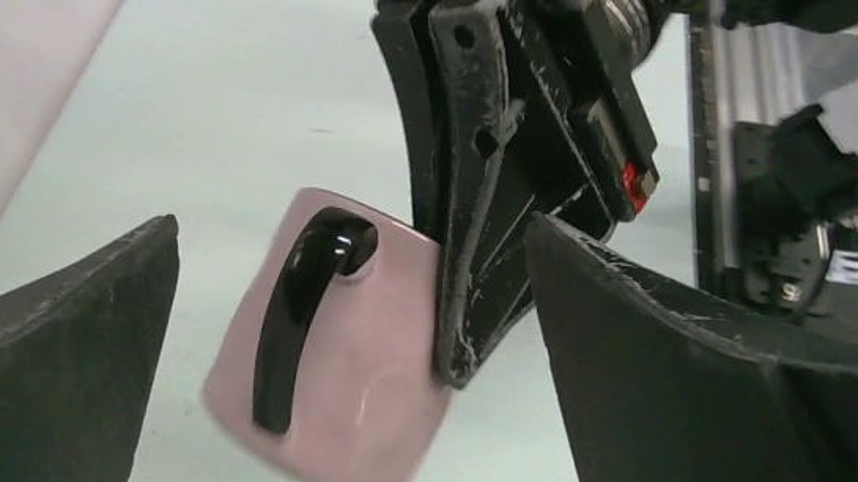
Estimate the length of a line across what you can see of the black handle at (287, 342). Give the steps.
True size ≈ 6.9 cm
Edge pixels: (253, 415), (349, 213)
Size in the image = √((349 − 253)² + (415 − 213)²) = 224 px
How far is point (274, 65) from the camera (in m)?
0.733
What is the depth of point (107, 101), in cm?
72.2
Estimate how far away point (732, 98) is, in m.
0.665
